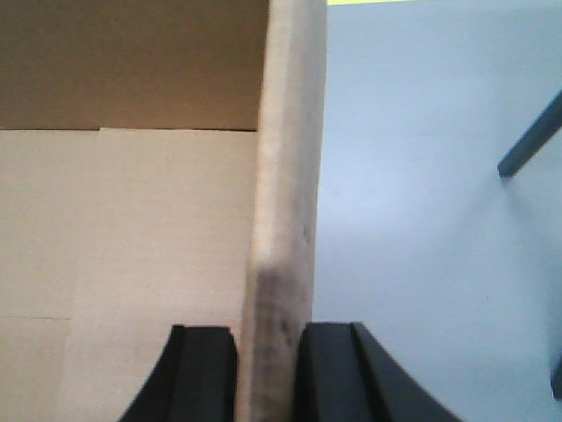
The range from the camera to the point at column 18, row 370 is 0.315 metres.
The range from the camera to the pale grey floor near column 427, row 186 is 1.258 metres.
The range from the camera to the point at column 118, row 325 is 0.316 metres.
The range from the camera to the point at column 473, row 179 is 1.262 metres.
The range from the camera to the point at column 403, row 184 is 1.252 metres.
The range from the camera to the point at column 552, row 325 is 1.156 metres.
